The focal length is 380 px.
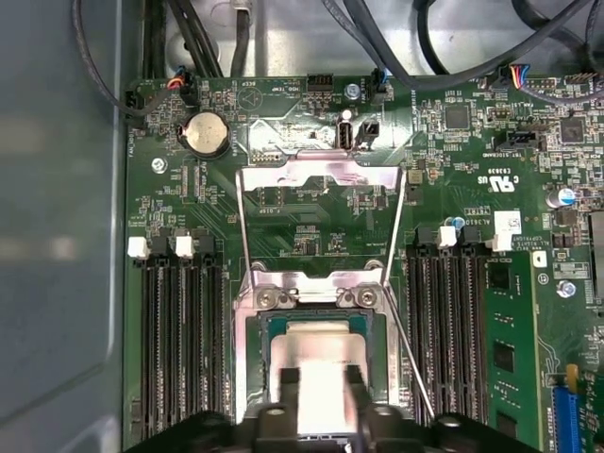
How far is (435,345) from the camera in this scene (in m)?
0.17

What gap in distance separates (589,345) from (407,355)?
0.289ft

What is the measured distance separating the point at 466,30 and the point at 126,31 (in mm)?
179

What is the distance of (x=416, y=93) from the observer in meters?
0.18

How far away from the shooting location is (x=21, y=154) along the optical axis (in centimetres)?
11.4

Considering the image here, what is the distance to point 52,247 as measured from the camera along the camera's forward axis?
5.06 inches

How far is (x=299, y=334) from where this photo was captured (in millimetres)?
168

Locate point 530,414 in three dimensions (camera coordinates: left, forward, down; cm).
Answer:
(-9.1, 14.5, 7.2)

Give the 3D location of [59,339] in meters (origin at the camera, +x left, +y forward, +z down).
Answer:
(0.085, 0.131, 0.039)

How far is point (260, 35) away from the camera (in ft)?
0.66

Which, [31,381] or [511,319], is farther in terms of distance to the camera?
[511,319]

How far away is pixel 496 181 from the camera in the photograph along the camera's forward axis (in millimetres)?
182

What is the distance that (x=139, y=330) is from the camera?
6.78 inches

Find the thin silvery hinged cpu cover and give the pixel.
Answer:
(321,176)

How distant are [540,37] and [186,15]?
175 mm

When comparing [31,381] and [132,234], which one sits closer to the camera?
[31,381]

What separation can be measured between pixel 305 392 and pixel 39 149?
0.455 feet

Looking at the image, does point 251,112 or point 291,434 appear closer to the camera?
point 291,434
